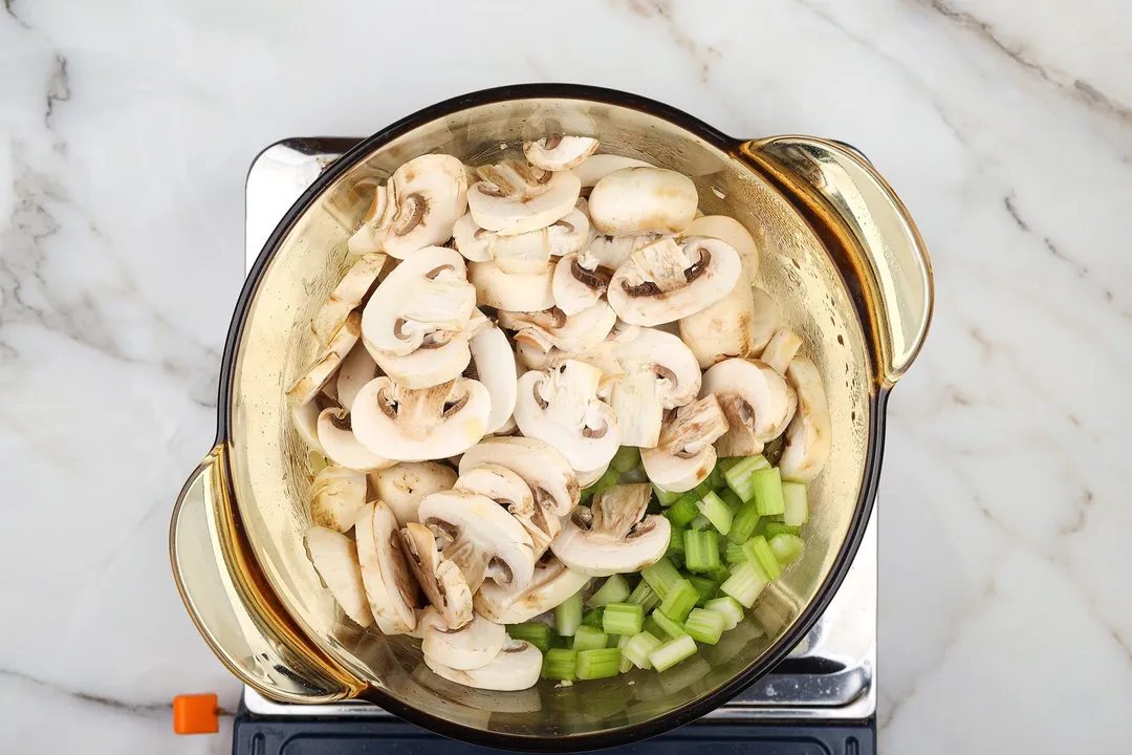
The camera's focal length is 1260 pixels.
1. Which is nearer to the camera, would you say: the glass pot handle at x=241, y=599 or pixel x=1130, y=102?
The glass pot handle at x=241, y=599.
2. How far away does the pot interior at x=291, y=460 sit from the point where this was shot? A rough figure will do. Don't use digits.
Nineteen inches.
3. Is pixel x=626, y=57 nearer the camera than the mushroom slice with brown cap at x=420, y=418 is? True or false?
False.
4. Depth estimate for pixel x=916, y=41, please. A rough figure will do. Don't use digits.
Twenty-two inches.
